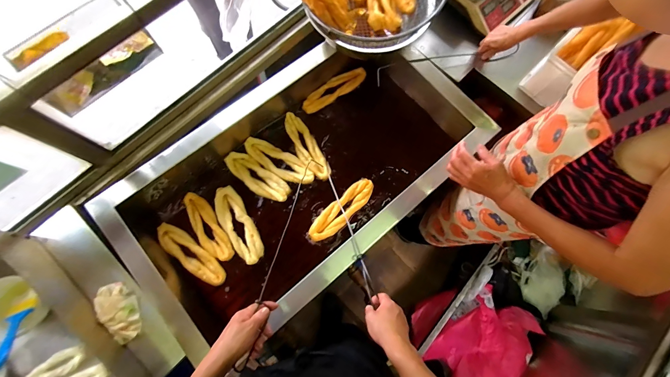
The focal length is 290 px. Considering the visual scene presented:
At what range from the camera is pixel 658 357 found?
787 millimetres

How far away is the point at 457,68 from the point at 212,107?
0.877 meters

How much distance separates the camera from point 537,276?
1.256 meters

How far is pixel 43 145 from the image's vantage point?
2.412ft

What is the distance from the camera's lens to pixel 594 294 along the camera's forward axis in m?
1.161

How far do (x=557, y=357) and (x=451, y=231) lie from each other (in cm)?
73.5

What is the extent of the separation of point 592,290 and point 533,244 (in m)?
0.253

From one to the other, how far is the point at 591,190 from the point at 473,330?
88.2 centimetres

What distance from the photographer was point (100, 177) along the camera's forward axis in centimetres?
92.2

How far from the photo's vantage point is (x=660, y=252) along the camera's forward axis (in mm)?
433

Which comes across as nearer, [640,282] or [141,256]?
[640,282]

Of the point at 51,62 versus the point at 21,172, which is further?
the point at 21,172

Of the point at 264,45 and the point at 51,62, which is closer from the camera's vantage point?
the point at 51,62

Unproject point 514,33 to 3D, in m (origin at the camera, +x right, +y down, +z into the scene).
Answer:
(0.502, -0.436, 0.824)

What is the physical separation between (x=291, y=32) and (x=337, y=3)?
0.375 m

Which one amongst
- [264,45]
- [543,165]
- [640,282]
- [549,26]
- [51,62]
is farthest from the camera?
[264,45]

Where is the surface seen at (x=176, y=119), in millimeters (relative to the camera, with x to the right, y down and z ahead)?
(-518, -225, 961)

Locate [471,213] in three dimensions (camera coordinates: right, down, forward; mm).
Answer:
(365, 66, 786)

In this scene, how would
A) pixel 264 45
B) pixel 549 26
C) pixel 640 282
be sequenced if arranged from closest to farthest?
1. pixel 640 282
2. pixel 549 26
3. pixel 264 45

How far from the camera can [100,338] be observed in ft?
2.358

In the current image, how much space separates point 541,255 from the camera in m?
1.262

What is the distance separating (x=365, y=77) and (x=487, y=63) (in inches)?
15.64

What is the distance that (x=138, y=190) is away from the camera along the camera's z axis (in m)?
0.816
